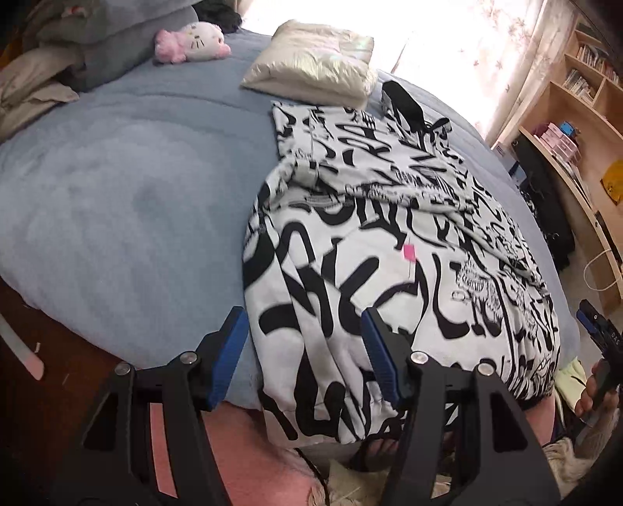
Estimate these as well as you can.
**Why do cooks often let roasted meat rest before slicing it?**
Resting helps the meat keep more of its juices when it is cut.

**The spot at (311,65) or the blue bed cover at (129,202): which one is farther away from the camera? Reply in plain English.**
the spot at (311,65)

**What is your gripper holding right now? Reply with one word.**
Nothing

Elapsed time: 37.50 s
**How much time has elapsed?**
The elapsed time is 37.50 seconds.

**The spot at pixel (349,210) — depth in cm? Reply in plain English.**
I'd say 29.4 centimeters.

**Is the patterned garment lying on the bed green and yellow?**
No, it's black and white.

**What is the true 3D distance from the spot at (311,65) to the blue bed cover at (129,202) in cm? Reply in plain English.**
Close to 49.7 centimeters.

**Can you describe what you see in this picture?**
A black and white patterned hooded garment is spread out on a blue-grey bed, with a pale pillow and a pink and white plush toy behind it and wooden shelves to the right.

